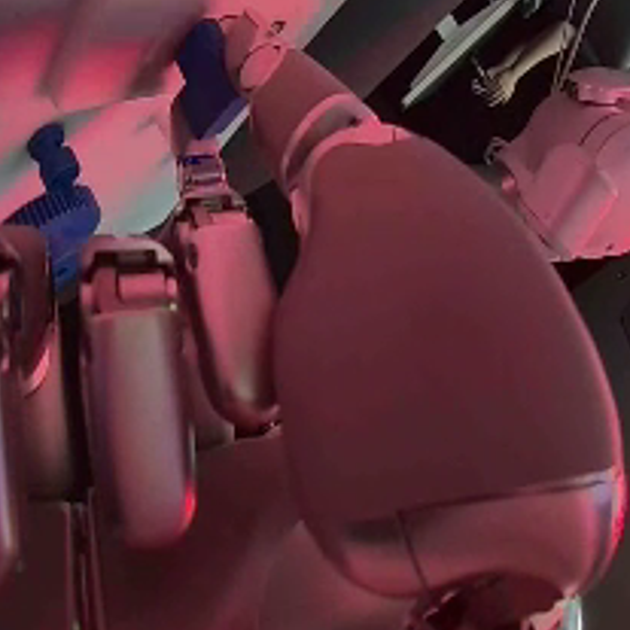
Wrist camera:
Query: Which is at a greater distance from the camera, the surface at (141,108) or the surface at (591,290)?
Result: the surface at (591,290)
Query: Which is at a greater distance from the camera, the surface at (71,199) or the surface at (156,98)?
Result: the surface at (156,98)
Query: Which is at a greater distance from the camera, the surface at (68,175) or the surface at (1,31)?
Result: the surface at (68,175)
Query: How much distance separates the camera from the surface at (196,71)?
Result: 4.4 inches
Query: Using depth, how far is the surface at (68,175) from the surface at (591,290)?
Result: 129.4 inches
